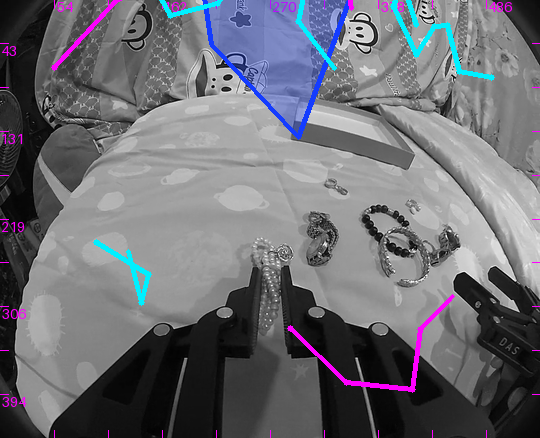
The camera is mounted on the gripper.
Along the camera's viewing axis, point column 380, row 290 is 14 cm out.
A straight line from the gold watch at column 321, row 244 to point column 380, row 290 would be 6 cm long.
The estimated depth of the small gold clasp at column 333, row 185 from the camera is 23 cm.
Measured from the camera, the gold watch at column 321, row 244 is 15 cm away.
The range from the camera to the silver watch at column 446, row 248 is 16 cm.
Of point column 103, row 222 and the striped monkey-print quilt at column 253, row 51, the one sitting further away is the striped monkey-print quilt at column 253, row 51.
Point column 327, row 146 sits 29 cm from the camera.
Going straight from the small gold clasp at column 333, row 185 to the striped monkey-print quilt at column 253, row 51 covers 49 cm.
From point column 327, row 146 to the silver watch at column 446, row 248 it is 22 cm.
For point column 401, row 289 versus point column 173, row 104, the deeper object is point column 173, row 104.
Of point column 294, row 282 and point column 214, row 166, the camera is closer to point column 294, row 282.
